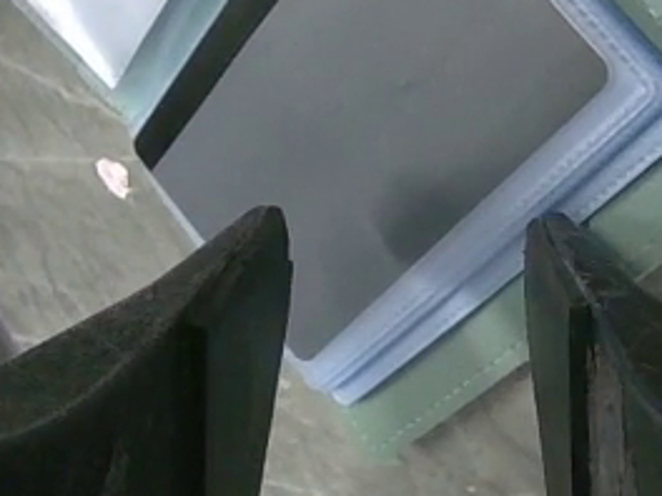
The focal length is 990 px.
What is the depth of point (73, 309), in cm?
24.2
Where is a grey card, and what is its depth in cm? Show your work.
Pixel: (409, 68)
Edge pixels: (270, 11), (461, 220)
Size in the image = sqrt((461 - 270)^2 + (220 - 11)^2) = 283 px
Real size: about 4.7 cm
Distance = focal length * real size / size in the image = 990 * 4.7 / 283 = 16.4 cm
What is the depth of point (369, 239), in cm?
16.8
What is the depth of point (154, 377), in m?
0.089
